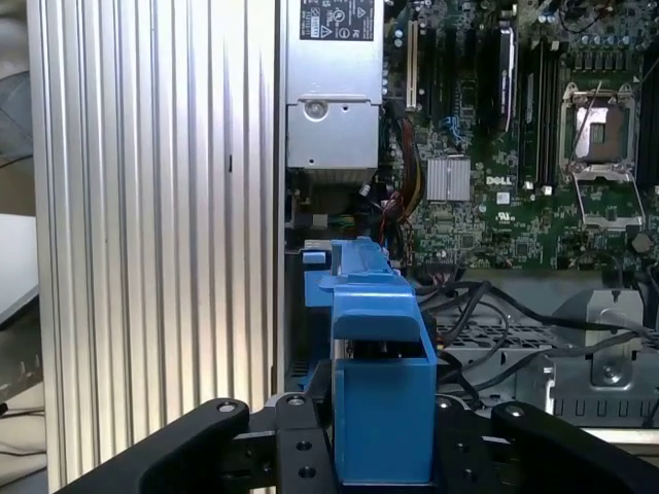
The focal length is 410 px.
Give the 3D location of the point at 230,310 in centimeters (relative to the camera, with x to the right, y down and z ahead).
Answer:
(-11.0, 6.5, 45.5)

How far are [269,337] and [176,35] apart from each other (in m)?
0.35

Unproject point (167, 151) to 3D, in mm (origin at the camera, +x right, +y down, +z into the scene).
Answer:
(-178, -111, 447)

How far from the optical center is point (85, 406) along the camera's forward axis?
1.477 ft

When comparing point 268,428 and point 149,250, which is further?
point 149,250

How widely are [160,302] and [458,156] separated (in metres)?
0.36

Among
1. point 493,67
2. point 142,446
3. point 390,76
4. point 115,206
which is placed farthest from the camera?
point 115,206

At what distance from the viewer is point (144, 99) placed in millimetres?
441

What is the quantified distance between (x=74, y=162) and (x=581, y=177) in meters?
0.55

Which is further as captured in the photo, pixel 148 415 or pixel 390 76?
pixel 148 415

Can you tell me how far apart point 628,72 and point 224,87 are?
42.8 cm

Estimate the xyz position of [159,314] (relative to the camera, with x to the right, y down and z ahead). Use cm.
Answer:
(-19.0, 7.0, 45.5)

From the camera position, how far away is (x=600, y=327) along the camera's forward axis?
1.148 feet

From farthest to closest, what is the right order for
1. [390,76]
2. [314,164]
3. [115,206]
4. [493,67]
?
1. [115,206]
2. [390,76]
3. [493,67]
4. [314,164]

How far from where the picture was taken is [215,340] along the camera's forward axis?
17.86 inches

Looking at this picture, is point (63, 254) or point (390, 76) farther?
point (63, 254)

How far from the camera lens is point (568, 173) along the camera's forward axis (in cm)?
42.7

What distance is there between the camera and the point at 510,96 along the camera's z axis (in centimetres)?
35.0

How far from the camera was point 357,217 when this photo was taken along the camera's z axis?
0.38 m

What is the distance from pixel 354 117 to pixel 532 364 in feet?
0.79

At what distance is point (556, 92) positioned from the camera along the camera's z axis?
0.42 meters

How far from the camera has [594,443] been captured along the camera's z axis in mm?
91

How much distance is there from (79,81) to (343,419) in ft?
1.63
